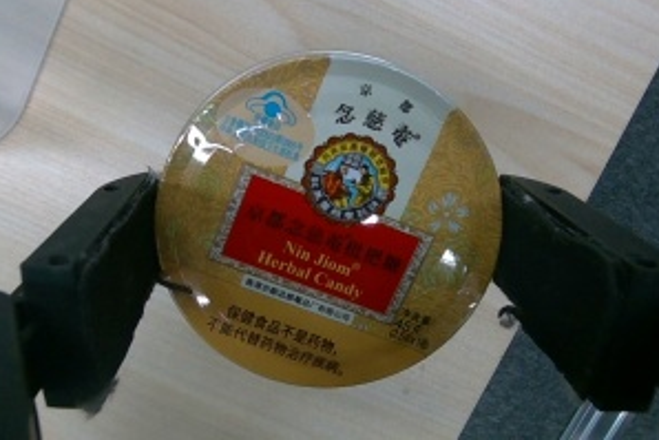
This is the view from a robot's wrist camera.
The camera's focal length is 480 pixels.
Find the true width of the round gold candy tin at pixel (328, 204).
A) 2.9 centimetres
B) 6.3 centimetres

B

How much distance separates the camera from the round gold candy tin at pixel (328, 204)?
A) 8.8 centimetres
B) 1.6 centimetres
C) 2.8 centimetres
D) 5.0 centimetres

A

